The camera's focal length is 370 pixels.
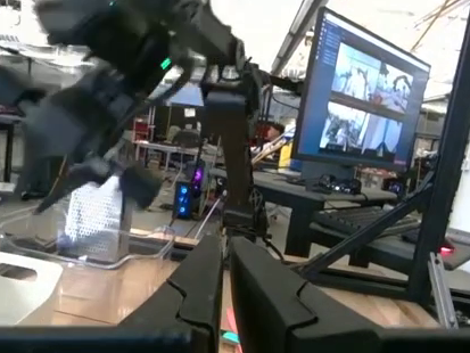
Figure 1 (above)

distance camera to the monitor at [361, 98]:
108.6 centimeters
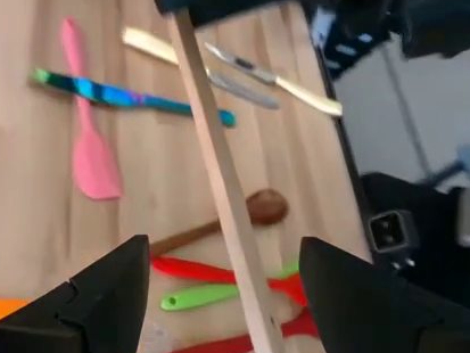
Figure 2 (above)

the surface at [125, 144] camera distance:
36.0 centimeters
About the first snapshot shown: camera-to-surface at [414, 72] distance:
125.6 centimeters
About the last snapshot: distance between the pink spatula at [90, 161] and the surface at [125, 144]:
4.3 centimeters
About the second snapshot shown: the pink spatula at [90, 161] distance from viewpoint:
32.9 centimeters
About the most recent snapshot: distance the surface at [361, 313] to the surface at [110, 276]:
5.2 centimeters
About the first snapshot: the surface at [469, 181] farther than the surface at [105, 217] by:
275.7 centimeters
